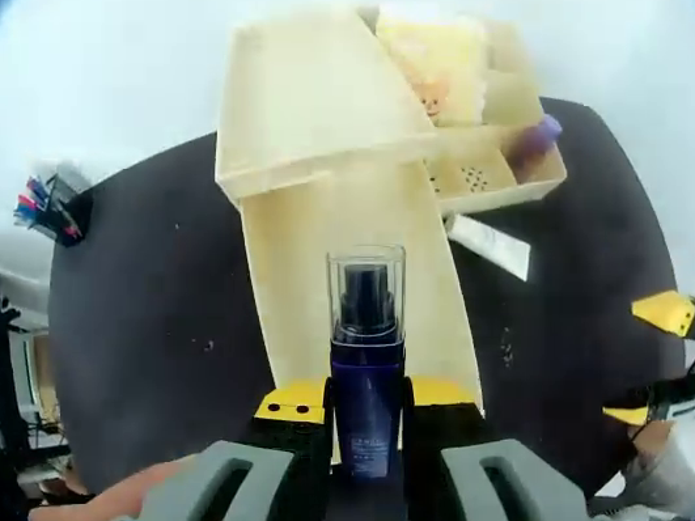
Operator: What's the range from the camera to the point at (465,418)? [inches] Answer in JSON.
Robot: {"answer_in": 2.7}
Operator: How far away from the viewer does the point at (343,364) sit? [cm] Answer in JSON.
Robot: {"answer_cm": 9.5}
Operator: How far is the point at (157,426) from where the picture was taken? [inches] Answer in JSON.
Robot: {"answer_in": 8.6}
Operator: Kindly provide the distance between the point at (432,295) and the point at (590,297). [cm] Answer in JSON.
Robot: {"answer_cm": 27.8}
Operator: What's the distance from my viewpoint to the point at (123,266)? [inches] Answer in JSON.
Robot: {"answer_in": 11.0}
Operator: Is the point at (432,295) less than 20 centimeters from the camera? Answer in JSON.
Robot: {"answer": true}
